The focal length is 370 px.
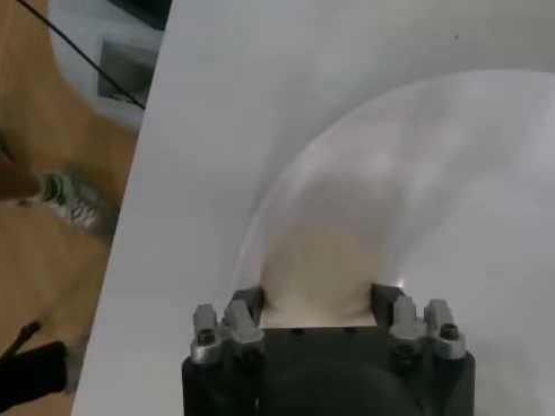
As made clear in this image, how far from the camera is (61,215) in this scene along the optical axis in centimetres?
114.3

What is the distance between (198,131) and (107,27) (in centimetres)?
75.8

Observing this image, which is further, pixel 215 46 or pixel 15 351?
pixel 15 351

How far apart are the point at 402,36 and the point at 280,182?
5.08 inches

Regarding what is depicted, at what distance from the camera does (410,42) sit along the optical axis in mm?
243

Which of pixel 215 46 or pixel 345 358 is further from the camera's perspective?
pixel 215 46

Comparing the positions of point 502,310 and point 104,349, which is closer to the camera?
point 502,310

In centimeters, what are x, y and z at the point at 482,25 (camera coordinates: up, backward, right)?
(11.9, -23.3, 13.4)

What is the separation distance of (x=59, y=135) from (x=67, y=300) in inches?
19.67

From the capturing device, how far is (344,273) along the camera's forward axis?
0.230 meters

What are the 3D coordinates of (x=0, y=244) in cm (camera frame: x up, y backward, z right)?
(-11.6, -123.2, -86.7)

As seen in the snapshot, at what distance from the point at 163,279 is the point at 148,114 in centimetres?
12.2

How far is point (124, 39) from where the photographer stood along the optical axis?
858mm

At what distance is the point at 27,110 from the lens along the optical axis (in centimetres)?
119.5

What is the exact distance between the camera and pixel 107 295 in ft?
0.959

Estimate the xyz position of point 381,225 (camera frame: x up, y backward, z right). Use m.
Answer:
(-0.012, -0.239, 0.068)

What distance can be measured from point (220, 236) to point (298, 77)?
125 mm

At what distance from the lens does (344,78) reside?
0.830ft

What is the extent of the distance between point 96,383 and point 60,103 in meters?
1.107

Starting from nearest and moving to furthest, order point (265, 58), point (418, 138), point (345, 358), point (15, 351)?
point (345, 358), point (418, 138), point (265, 58), point (15, 351)

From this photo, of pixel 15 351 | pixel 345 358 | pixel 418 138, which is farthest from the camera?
pixel 15 351

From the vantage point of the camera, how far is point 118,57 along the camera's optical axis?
88.5cm

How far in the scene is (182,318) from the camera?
0.278 m
